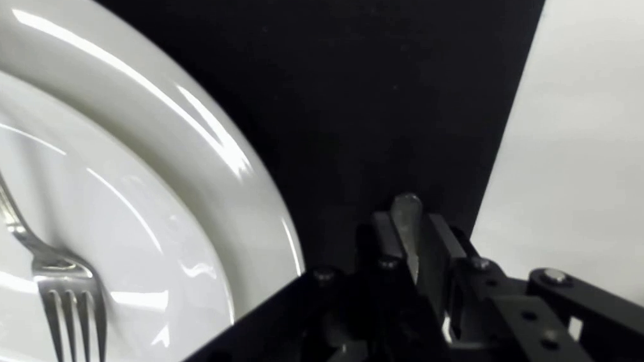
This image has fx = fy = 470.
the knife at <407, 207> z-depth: 174 mm.
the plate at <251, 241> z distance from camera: 166 mm.
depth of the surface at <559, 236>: 189 mm.
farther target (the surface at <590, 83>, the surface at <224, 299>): The surface at <224, 299>.
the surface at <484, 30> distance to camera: 146 mm.
